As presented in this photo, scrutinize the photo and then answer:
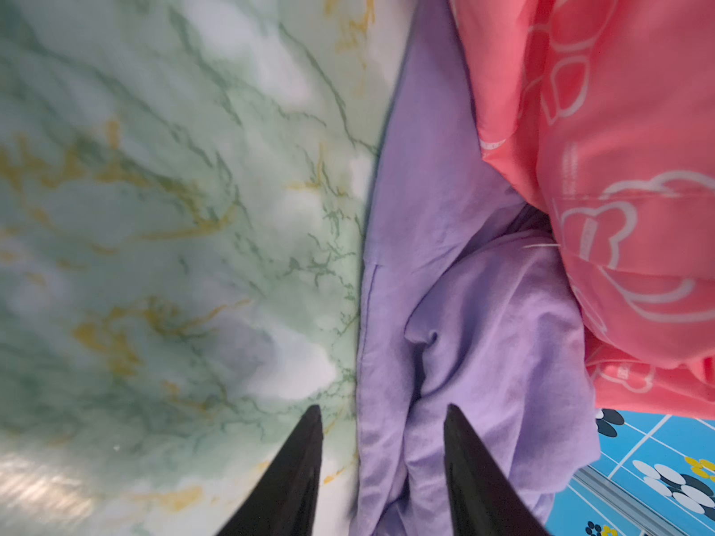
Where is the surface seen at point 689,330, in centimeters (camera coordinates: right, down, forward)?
(8.6, 1.5, 7.2)

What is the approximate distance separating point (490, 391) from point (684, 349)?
0.259ft

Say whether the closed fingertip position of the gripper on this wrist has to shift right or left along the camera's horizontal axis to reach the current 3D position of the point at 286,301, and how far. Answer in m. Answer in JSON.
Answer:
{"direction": "left", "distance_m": 0.029}

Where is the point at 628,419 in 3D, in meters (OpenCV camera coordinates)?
(0.484, 0.253, 0.511)

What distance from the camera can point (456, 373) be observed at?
135mm

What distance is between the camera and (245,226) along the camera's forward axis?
83 mm

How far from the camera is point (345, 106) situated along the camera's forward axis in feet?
0.288

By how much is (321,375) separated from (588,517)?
0.915m

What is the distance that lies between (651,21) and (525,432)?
0.174 m

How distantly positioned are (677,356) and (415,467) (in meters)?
0.117

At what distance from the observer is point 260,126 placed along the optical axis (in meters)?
0.076

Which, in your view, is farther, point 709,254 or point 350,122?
point 350,122

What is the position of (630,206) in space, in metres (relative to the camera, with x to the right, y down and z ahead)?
(0.071, -0.015, 0.072)

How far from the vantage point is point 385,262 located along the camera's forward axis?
120mm

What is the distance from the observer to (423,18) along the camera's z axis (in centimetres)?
9.1

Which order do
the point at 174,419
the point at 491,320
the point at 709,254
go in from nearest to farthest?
1. the point at 709,254
2. the point at 174,419
3. the point at 491,320

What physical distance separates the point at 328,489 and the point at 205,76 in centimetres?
17.1

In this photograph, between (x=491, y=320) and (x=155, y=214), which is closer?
(x=155, y=214)

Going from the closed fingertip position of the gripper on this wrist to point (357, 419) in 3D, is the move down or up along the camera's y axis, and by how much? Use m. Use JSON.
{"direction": "down", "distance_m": 0.022}

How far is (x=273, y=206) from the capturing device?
0.085 metres

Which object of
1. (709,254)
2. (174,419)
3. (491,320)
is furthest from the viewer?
(491,320)

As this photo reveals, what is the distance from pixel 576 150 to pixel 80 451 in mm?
145

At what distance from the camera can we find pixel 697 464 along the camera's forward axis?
0.458m

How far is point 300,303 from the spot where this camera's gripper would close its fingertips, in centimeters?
4.4

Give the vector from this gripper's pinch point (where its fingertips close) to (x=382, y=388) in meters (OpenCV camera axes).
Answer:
(0.005, 0.006, 0.044)

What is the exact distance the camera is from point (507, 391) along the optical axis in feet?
0.497

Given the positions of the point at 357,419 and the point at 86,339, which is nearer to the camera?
the point at 86,339
